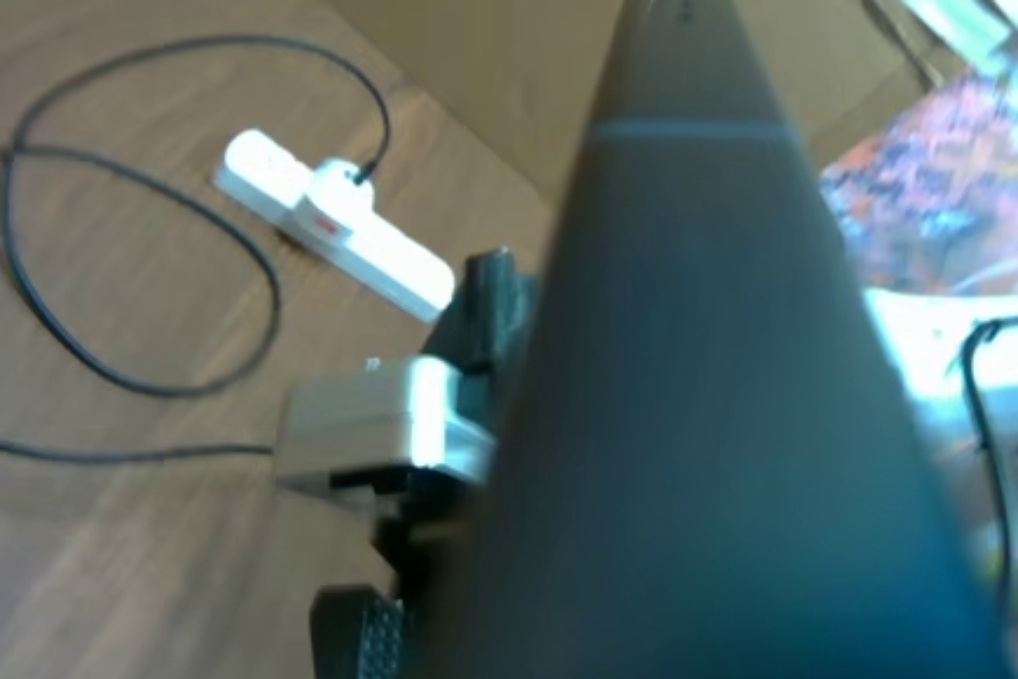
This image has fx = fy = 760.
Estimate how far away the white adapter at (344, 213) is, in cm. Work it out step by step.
True size ≈ 6.8 cm
Endpoints: (318, 254), (365, 182)
Apparent size = √((365 - 318)² + (254 - 182)²) = 86 px
Depth = focal length × true size / apparent size = 760 × 6.8 / 86 = 60.1 cm
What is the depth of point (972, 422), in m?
0.320
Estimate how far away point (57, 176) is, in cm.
46.5
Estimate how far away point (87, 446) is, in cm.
38.8
